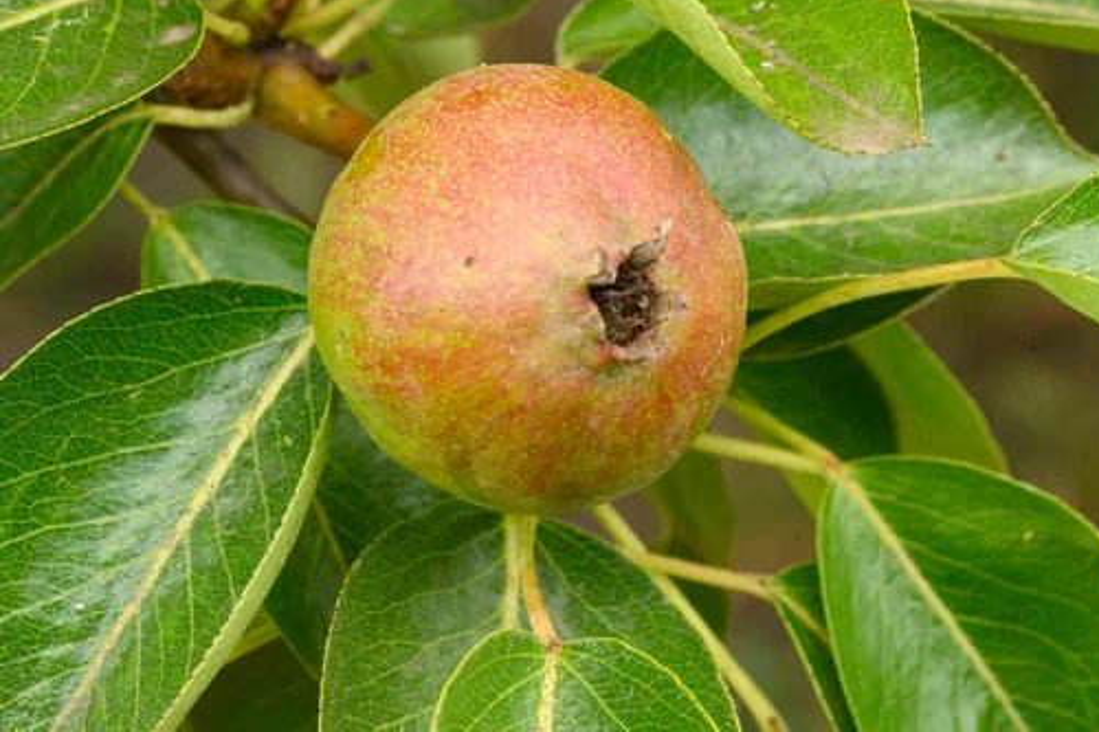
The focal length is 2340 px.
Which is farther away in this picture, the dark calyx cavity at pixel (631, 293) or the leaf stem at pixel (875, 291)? the leaf stem
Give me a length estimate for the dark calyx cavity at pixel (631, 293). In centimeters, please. approx. 1.2 centimetres
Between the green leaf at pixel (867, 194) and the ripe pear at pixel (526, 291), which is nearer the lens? the ripe pear
